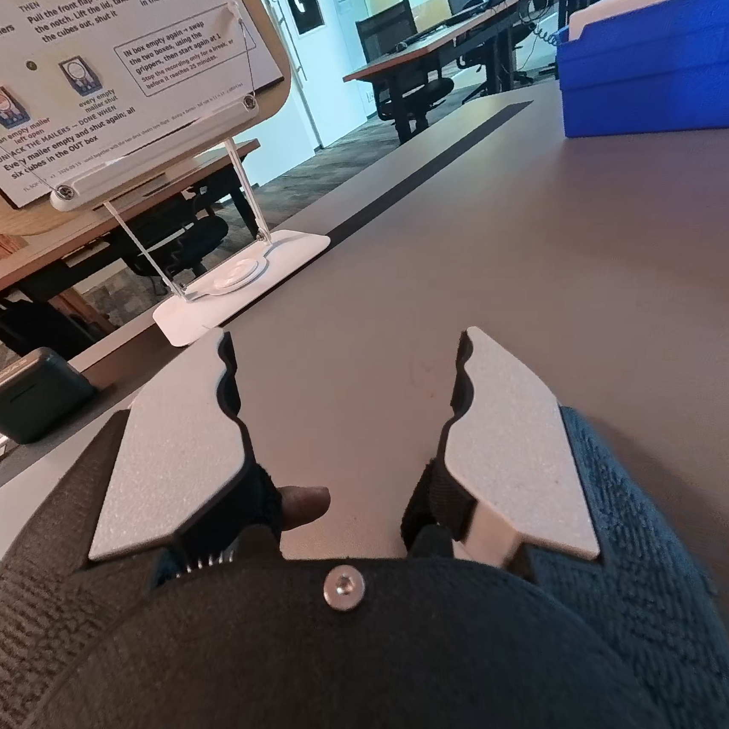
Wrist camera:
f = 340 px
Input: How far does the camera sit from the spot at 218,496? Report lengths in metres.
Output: Looks like 0.066 m.
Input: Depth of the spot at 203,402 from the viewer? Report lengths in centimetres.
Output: That's 8.7 cm.
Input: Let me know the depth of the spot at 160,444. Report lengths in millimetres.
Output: Its depth is about 75 mm.
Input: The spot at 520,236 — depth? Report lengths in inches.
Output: Estimated at 11.6 in.
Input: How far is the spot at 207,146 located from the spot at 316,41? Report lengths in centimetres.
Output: Roughly 542.1 cm in a straight line.
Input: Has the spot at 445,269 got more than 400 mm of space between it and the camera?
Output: nope
